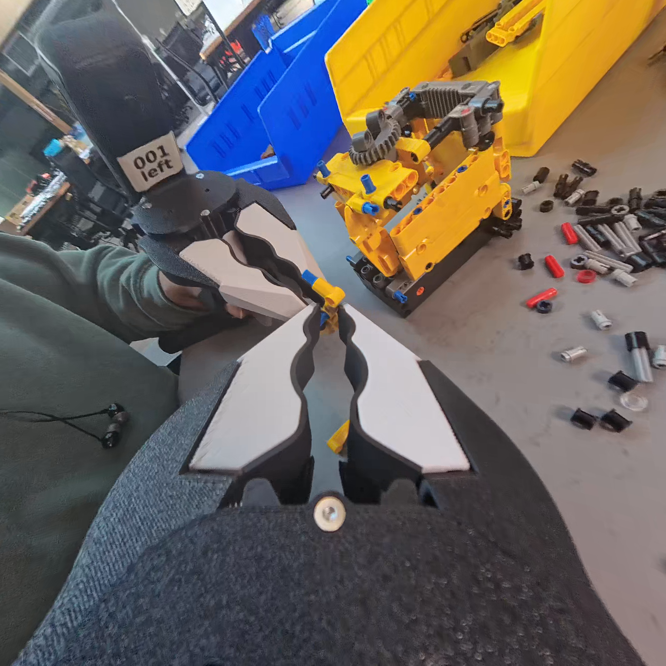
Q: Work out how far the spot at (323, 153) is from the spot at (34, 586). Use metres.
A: Approximately 0.510 metres.
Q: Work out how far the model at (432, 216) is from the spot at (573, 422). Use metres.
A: Approximately 0.126 metres.
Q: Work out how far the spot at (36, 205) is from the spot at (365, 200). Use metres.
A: Approximately 3.742 metres.
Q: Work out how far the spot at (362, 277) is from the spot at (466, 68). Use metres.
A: Approximately 0.289 metres.
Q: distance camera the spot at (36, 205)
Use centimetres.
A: 251.6 centimetres or so.
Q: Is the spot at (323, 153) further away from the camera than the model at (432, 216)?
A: yes
